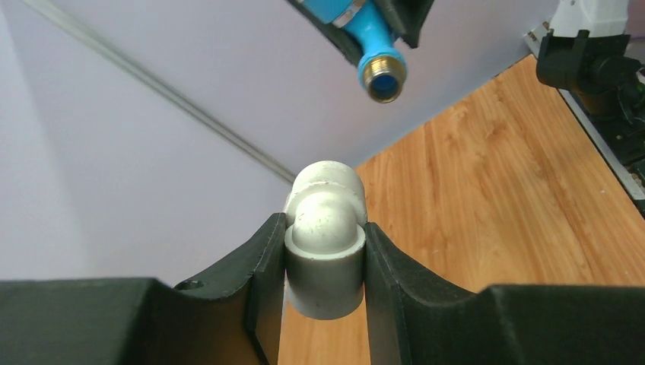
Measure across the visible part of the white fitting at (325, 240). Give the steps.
Actual span ≈ 6.9 cm
Opposite edges: (325, 161), (325, 318)
Apparent span = 318 − 161 = 157 px
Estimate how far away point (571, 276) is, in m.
0.40
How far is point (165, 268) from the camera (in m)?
0.71
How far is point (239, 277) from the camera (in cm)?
8.2
